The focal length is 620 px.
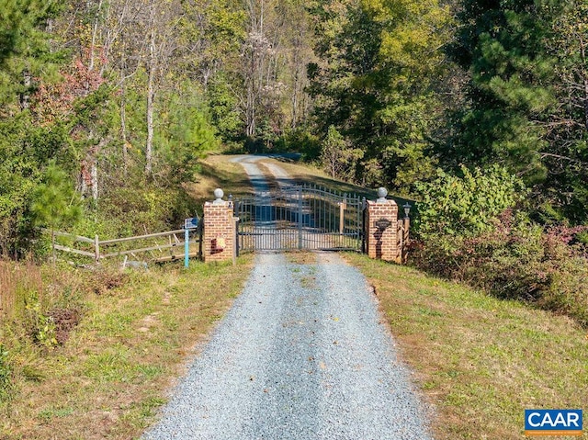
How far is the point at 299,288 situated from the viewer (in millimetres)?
13953

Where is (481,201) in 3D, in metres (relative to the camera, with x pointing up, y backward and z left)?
(0.49, -16.31, -4.97)

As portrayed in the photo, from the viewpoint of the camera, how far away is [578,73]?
18969 mm

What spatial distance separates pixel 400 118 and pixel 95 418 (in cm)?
3185

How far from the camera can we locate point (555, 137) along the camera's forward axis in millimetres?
19969

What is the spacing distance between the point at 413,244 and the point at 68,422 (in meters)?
12.3

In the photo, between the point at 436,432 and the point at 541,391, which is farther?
the point at 541,391

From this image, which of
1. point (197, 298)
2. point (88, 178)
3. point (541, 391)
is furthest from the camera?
point (88, 178)

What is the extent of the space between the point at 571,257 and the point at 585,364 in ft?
17.5

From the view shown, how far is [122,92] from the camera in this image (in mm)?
26750

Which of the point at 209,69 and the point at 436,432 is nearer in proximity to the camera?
the point at 436,432

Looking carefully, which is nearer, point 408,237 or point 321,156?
point 408,237

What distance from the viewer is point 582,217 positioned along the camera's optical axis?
17.9 meters

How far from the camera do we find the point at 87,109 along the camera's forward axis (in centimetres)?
1591

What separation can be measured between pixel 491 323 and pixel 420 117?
87.6 feet

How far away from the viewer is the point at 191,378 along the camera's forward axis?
8.62 m

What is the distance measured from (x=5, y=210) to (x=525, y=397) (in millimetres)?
11659

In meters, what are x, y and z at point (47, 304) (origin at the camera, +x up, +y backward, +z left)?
(-1.47, -10.73, 4.29)

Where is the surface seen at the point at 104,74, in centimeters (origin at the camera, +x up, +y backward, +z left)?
(521, -2216, 681)

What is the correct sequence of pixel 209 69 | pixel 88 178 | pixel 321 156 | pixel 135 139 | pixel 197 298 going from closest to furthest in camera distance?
1. pixel 197 298
2. pixel 88 178
3. pixel 135 139
4. pixel 321 156
5. pixel 209 69

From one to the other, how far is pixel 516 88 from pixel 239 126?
4565cm

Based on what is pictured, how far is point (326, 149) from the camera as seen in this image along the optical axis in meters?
40.5

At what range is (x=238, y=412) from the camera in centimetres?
757
